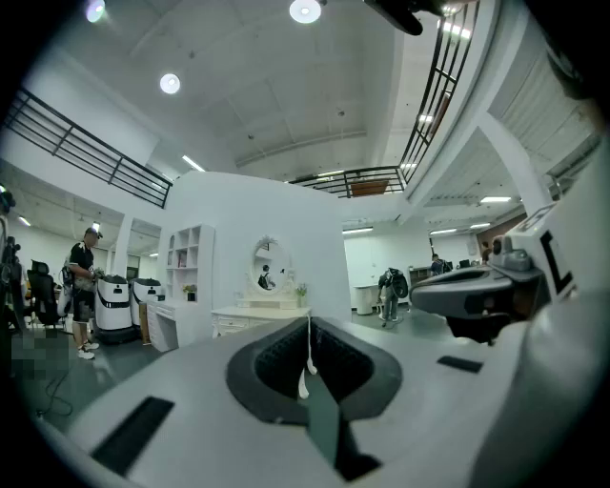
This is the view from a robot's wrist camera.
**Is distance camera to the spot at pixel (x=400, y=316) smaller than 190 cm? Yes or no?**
No

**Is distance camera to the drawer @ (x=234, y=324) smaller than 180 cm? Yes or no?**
Yes

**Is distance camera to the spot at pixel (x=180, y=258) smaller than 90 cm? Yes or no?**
No

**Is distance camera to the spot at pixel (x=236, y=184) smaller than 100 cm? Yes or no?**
No

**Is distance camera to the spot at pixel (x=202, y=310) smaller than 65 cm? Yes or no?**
No

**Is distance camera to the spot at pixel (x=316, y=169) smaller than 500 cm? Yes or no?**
No

